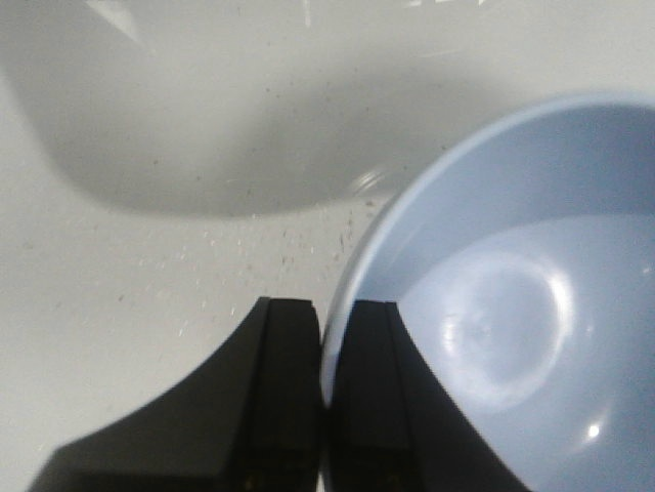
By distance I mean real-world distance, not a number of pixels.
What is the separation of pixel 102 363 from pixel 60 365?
13 millimetres

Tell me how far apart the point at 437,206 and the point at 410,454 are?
0.082 meters

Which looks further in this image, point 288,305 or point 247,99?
point 247,99

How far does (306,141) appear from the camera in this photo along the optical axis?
0.167 m

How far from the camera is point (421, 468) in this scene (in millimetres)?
67

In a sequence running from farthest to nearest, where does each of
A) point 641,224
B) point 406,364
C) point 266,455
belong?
point 641,224 → point 406,364 → point 266,455

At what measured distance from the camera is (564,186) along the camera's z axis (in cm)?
14.5

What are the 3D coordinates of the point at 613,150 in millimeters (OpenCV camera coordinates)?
(77, -20, 136)

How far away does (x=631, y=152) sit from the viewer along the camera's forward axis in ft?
0.447

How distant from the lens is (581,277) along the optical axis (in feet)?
0.526

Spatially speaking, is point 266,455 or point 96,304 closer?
point 266,455

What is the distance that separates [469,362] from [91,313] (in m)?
0.123

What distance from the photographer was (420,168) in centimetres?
16.9

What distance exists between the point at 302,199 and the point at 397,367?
0.087m

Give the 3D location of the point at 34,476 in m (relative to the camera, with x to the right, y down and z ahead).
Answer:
(-0.097, 0.083, 0.166)

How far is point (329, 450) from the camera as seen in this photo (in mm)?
83

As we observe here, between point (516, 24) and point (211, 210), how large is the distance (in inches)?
4.67

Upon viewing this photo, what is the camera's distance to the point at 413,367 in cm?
9.1

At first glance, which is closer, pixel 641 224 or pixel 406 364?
pixel 406 364

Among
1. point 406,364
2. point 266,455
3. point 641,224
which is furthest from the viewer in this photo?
point 641,224

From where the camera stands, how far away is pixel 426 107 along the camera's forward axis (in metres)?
0.168

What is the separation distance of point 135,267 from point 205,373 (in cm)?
9.5

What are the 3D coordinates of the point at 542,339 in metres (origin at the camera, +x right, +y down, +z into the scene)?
(0.070, 0.038, 0.164)
